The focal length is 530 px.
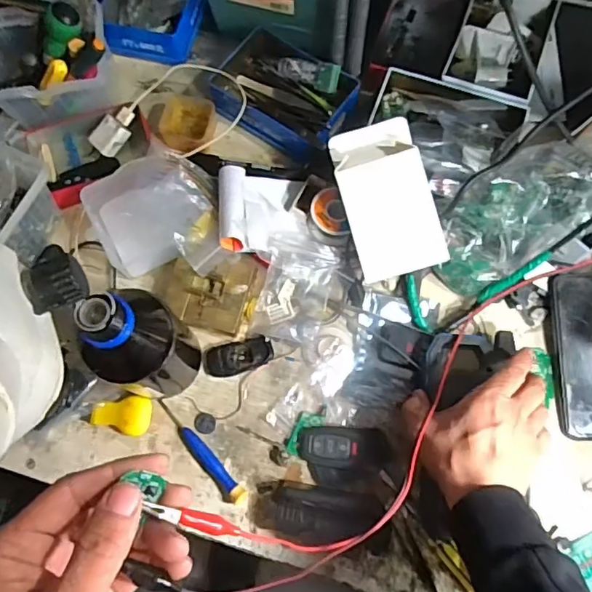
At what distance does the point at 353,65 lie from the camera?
57.7 centimetres

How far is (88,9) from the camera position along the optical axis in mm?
529

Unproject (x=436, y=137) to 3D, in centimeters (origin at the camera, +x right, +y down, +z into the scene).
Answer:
(14.9, -16.9, 56.2)

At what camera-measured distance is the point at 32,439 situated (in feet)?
1.683

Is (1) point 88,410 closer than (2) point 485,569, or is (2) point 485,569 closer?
(2) point 485,569

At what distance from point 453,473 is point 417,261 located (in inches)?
7.81

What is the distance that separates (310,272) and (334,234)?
0.046 m

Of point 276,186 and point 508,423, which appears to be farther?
point 276,186

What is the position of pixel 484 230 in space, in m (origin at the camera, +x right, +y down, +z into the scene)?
(0.181, -0.063, 0.508)

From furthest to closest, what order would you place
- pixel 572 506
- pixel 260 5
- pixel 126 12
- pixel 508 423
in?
1. pixel 126 12
2. pixel 260 5
3. pixel 572 506
4. pixel 508 423

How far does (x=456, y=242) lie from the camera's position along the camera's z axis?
0.528 metres

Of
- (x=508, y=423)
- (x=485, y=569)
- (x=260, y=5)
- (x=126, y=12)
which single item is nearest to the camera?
(x=485, y=569)

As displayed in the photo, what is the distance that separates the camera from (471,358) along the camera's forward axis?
1.684 ft

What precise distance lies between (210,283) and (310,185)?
148mm

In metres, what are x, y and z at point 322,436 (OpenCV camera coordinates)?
(0.025, 0.132, 0.500)

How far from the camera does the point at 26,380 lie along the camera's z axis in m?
0.297

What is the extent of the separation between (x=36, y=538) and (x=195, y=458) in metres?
0.284

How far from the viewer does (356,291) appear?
21.39 inches

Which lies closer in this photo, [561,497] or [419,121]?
[561,497]

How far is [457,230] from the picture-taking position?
52.7 cm

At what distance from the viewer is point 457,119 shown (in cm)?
55.6

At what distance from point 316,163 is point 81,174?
25.9cm

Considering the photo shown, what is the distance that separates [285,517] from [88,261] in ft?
1.096
